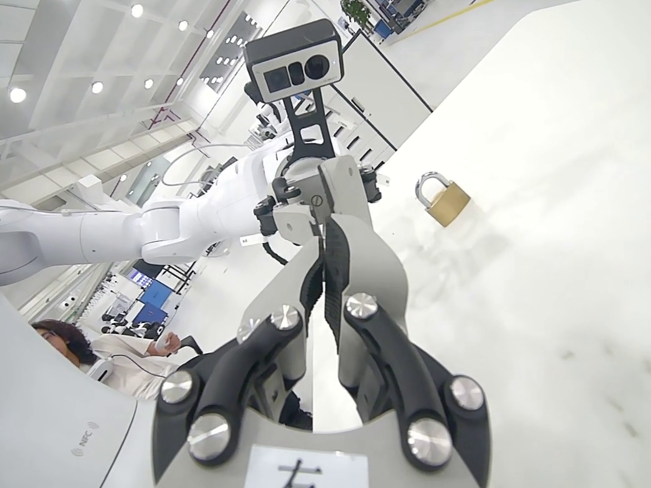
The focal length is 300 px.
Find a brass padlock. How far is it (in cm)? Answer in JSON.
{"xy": [447, 205], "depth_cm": 33.7}
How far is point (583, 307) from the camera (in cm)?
18.4
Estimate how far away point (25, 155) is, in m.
4.031
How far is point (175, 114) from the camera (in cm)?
609.9
